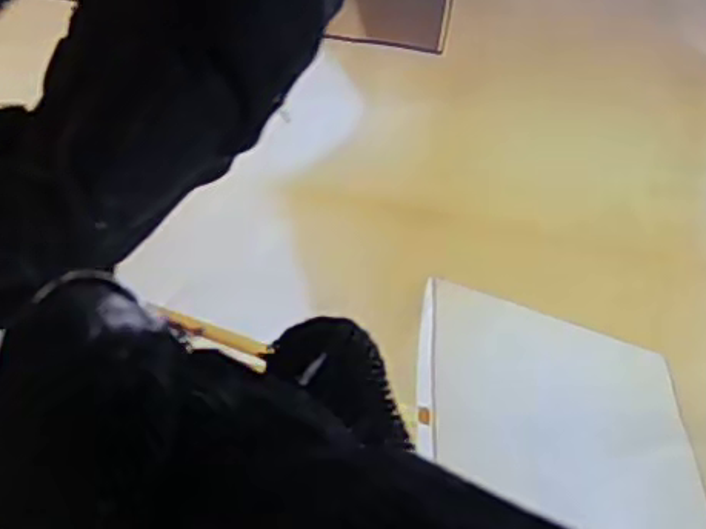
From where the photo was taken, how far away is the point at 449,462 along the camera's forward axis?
0.489m

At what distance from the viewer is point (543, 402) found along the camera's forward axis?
0.533 metres

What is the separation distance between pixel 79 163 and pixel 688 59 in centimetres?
71.9

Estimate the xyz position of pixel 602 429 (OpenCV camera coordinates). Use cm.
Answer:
(14.2, 9.9, 53.2)

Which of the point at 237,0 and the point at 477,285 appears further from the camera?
the point at 477,285

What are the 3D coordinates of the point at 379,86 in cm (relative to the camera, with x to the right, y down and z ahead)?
(1.4, -13.0, 66.6)

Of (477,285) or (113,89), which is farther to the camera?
(477,285)

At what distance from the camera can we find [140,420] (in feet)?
0.246

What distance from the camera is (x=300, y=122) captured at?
628 mm

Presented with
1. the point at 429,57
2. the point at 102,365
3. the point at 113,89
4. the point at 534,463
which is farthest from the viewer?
the point at 429,57

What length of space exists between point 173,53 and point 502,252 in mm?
466

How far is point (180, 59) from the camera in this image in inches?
5.97

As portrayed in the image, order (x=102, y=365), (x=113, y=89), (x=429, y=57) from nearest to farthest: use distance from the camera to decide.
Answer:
(x=102, y=365) → (x=113, y=89) → (x=429, y=57)

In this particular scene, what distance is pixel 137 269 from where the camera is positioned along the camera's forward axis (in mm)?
521

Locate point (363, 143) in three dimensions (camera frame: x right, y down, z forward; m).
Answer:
(0.003, -0.084, 0.629)

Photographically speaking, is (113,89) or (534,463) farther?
(534,463)

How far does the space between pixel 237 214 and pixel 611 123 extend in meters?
0.303

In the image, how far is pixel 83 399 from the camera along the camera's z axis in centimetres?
7.5

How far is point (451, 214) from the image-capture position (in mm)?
609

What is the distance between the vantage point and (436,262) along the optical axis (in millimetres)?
582

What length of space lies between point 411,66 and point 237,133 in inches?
21.42

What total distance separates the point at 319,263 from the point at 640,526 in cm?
23.9

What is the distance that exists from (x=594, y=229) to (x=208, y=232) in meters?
0.266
